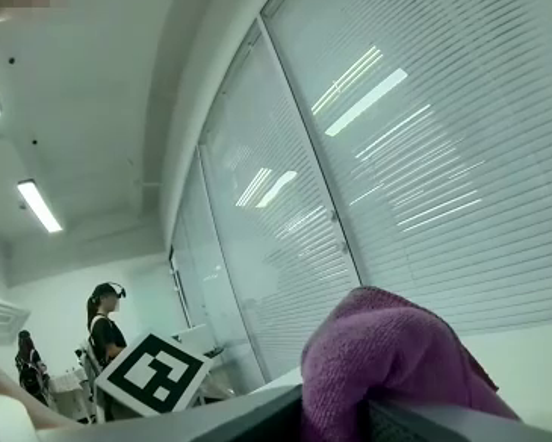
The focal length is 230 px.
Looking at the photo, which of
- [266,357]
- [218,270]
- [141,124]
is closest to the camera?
[266,357]

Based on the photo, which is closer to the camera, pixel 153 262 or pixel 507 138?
pixel 507 138

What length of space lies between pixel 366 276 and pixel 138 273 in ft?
14.503

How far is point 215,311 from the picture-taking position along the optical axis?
2090 millimetres

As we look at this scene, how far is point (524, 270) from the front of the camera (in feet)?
0.946

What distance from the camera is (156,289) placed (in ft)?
13.214

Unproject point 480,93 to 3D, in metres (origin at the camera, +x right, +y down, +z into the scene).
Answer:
(0.417, -0.309, 0.356)

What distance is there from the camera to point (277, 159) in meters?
1.001

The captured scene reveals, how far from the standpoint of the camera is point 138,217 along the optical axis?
4.343m

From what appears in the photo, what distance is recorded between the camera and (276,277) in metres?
1.091

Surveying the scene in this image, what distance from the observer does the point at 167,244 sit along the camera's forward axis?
4.096m

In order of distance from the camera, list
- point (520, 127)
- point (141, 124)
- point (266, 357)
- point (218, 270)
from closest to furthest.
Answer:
point (520, 127), point (266, 357), point (218, 270), point (141, 124)

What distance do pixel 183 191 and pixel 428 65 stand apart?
248.9cm

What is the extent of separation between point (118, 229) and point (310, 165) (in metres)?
4.453

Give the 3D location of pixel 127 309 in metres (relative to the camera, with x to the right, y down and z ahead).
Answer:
(-2.666, 1.411, 3.614)

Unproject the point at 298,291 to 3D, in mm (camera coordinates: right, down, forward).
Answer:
(92, 301, 944)

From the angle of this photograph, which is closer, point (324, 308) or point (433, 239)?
point (433, 239)

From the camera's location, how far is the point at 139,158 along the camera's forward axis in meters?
3.214

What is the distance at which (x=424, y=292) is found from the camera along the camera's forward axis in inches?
19.33

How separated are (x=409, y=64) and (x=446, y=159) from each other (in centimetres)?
28.3

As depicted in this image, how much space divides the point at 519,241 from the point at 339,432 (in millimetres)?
530

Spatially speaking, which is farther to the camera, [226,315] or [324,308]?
[226,315]

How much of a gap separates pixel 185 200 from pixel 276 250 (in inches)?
71.54
